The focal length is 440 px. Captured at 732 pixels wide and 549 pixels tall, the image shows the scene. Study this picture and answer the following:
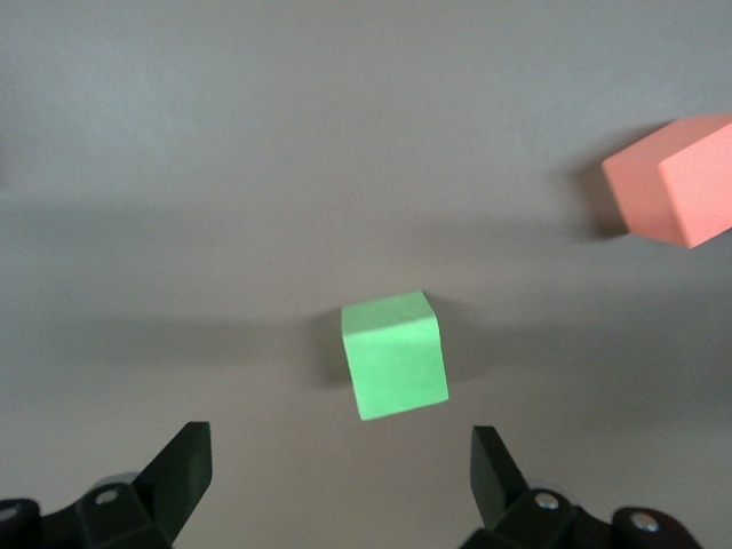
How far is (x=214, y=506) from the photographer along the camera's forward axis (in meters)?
0.370

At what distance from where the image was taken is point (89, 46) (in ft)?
0.920

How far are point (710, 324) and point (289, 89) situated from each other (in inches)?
14.36

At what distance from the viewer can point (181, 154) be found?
0.299 metres

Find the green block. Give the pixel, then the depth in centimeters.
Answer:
[395,356], 28.1 centimeters

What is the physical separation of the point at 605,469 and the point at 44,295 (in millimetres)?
468

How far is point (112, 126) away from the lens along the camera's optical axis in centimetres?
29.3

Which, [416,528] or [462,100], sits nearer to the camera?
[462,100]

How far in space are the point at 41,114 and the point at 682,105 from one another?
433 millimetres

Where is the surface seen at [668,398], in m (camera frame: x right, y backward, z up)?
(0.246, -0.362, -0.098)

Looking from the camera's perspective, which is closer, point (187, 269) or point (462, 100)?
point (462, 100)

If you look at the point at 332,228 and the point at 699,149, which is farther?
the point at 332,228

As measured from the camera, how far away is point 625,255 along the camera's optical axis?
0.330 metres

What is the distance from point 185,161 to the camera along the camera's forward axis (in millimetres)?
301

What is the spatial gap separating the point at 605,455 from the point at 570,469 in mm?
32

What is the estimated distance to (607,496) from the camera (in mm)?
383

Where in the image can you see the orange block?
[675,182]

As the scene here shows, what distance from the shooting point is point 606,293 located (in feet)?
1.106

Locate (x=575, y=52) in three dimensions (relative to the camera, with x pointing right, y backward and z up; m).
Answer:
(0.138, -0.294, 0.152)
